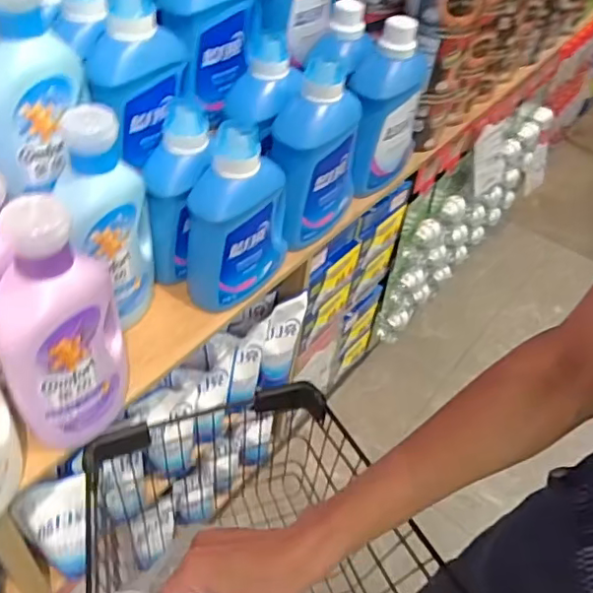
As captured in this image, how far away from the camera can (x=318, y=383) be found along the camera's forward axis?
1364 mm

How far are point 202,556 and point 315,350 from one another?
2.805ft

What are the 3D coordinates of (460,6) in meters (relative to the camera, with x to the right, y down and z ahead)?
(0.283, -0.516, 1.049)

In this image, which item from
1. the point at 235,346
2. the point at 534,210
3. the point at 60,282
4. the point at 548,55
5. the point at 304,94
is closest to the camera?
the point at 60,282

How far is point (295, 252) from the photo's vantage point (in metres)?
0.972

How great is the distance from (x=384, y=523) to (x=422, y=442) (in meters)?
0.065

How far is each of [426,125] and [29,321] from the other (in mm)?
925

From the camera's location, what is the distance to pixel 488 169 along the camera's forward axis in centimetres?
151.0

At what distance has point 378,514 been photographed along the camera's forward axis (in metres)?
0.441

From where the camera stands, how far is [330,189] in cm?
94.1

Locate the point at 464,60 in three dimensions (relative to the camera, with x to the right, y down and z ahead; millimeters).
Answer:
(323, -469, 1176)

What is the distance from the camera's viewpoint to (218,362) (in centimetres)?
96.2

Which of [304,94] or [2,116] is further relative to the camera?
[304,94]

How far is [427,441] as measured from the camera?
449 millimetres

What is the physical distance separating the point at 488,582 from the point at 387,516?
0.278m

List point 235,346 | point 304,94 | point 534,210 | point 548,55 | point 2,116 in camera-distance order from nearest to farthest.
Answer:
1. point 2,116
2. point 304,94
3. point 235,346
4. point 548,55
5. point 534,210

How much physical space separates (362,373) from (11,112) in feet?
4.157

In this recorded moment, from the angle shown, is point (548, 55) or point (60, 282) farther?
point (548, 55)

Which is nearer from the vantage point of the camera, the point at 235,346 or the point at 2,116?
the point at 2,116

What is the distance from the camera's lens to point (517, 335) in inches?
76.70

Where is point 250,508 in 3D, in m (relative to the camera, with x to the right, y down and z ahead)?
(-0.079, 0.333, 0.937)

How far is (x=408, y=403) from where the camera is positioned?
1.732 m

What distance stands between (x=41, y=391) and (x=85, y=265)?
0.144 metres
